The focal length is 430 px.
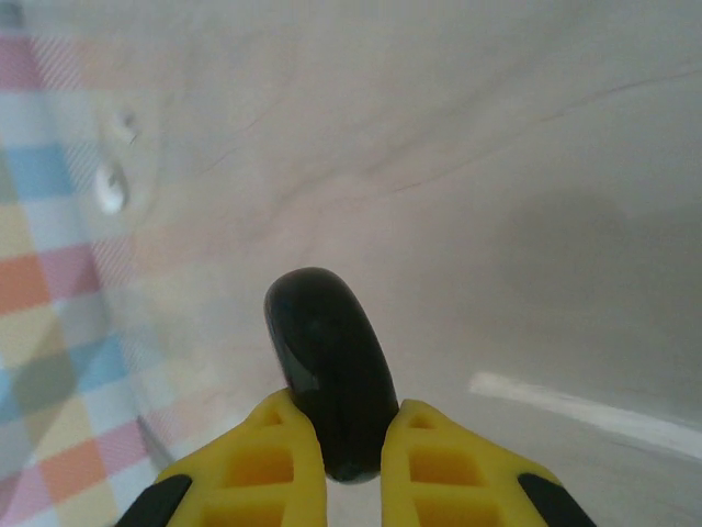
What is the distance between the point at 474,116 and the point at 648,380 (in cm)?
8.2

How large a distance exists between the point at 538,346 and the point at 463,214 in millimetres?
45

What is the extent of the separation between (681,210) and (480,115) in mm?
54

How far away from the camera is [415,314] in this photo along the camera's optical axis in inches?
6.41

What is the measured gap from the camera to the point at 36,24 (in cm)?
57.3

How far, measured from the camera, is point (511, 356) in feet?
0.441

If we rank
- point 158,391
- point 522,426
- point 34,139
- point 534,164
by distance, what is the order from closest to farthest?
point 534,164, point 522,426, point 158,391, point 34,139

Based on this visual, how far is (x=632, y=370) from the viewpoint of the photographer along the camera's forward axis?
4.24 inches

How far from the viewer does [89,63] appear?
422 mm

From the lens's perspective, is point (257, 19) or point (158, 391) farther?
point (158, 391)

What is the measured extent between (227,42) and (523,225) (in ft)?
0.578

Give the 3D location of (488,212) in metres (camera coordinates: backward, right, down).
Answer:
(-0.128, 0.042, -0.016)

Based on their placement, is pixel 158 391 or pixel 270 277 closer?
pixel 270 277

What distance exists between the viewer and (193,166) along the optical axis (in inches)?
11.38

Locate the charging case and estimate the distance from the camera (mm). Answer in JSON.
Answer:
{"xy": [326, 351], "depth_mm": 81}

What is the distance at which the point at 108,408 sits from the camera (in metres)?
0.801

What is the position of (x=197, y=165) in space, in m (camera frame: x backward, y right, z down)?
(-0.282, -0.097, -0.066)

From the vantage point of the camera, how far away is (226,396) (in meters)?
0.363
